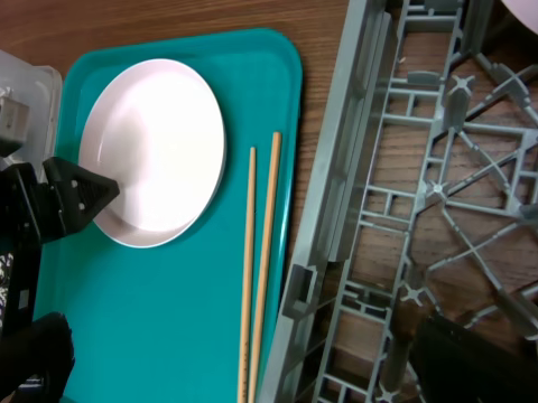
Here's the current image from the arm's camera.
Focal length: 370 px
**To push the white plate at 152,136 off the farther of the photo's left and right edges, which side of it do I poke, right or left?**
left

**Suppose two grippers wait at opposite side edges of the image. Which one, left or right, has the longer reach to the dish rack at 352,206?**
left

